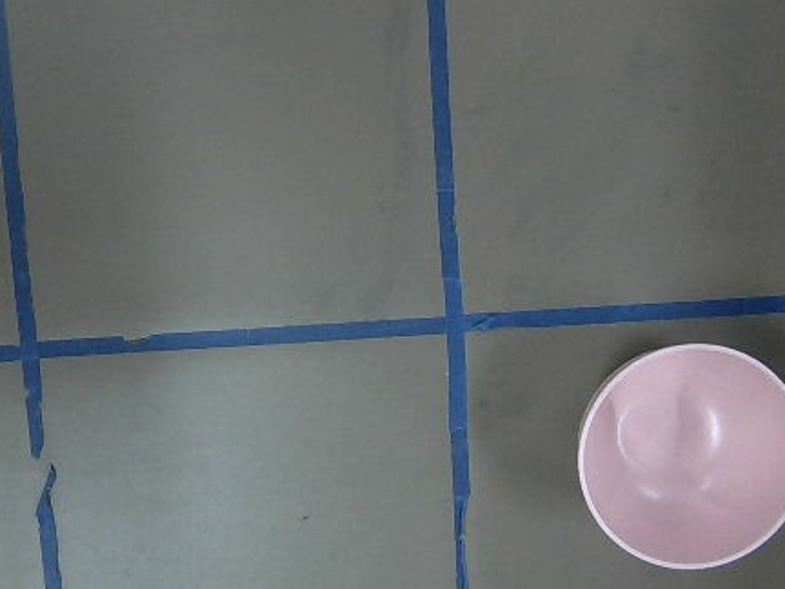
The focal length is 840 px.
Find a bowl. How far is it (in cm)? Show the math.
Position in the image: (693, 444)
Opposite edges: (692, 344), (692, 568)
Apparent size = 568 - 344 = 224 px
Actual size ≈ 11.9 cm
Depth = focal length × actual size / apparent size = 840 × 11.9 / 224 = 44.6 cm
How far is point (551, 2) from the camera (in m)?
0.460
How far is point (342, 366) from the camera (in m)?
0.481
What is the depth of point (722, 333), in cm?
48.2
